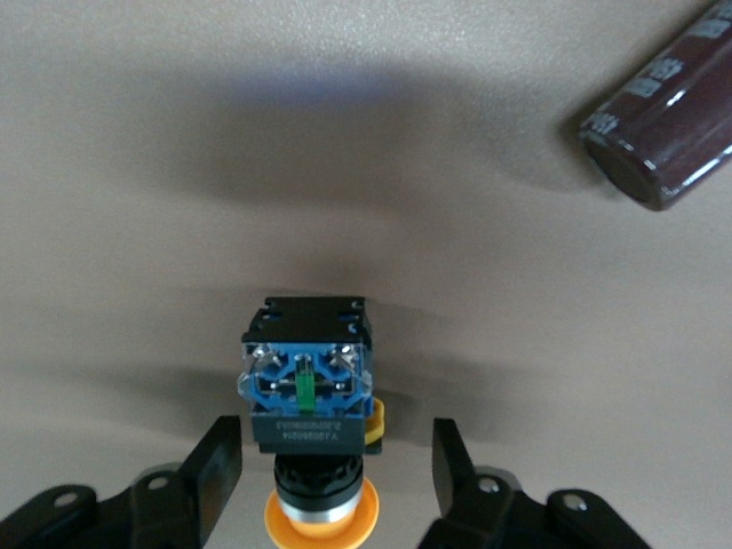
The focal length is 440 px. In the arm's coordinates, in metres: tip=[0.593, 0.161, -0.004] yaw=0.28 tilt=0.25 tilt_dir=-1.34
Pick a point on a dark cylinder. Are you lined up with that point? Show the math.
Dark cylinder: pixel (659, 136)
Spot straight below the gripper: (339, 437)
Offset right in the image ~ 0.077 m
Offset up in the image ~ 0.108 m
Image right, in the arm's axes = (cos(yaw), sin(yaw)) = (cos(0.28), sin(0.28)) = (0.961, 0.276)
Image up, in the arm's axes = (-sin(yaw), cos(yaw)) = (-0.276, 0.961)
Move = offset right * image right + offset up * image up = 0.077 * (0.961, 0.276) + 0.108 * (-0.276, 0.961) = (0.044, 0.125) m
Goal = tip + move = (0.593, 0.161) + (0.044, 0.125) = (0.637, 0.286) m
Length of the move = sqrt(0.044**2 + 0.125**2) = 0.133 m
Lined up (within 0.02 m)? 0.133 >= 0.02, so no
